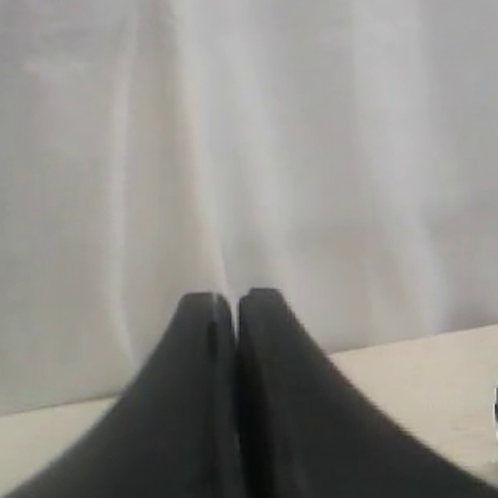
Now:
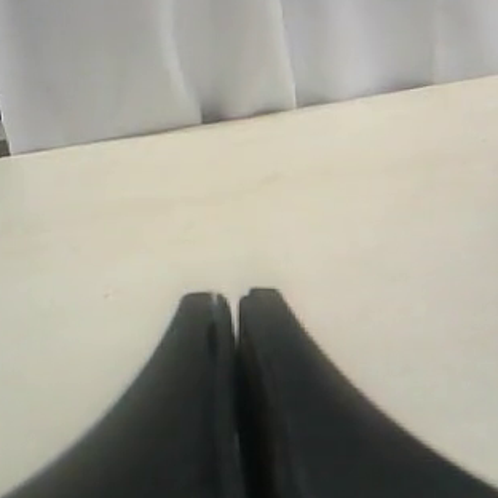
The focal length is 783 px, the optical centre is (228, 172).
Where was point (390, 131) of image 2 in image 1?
hidden
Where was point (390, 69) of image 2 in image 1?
[330, 330]
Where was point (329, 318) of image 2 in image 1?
out of view
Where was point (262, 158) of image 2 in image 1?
hidden
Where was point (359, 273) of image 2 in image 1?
out of view
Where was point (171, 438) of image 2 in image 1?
on the gripper
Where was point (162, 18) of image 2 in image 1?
[110, 284]
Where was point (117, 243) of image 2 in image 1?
out of view
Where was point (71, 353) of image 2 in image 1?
out of view
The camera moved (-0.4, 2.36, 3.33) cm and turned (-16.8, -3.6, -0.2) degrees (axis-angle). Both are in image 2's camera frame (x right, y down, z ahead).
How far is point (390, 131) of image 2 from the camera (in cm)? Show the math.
Match in image 1: hidden, so can't triangulate
Estimated depth ~ 63.0 cm
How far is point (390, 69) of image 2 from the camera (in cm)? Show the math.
Match in image 1: (330, 330)
Lens distortion: small
Corrected for the turn = (330, 330) rotated by (16.8, 3.6, 0.2) degrees = (379, 99)
Parallax in y = 99 - 69 = 30 px
Pixels from centre = 99 - 172 = -73 px
Depth = (focal length * move down - pixels from centre * move ahead) / parallax = (783 * 2.36 - (-73) * 3.33) / 30 = (1847.88 - (-243.09)) / 30 = 2090.97 / 30 = 69.7 cm
